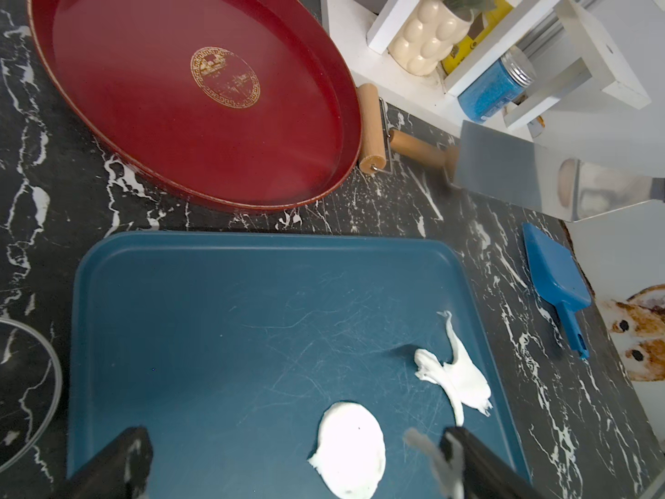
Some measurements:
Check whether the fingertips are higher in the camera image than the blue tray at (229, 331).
No
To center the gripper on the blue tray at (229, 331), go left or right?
Left
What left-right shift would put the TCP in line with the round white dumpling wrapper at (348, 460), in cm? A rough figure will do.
Right 4 centimetres
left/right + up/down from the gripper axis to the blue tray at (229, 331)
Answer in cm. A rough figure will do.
Left 5 centimetres, down 5 centimetres
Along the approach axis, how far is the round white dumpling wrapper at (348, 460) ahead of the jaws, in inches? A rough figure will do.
3 inches
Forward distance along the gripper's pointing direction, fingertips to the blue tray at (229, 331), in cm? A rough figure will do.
12 centimetres
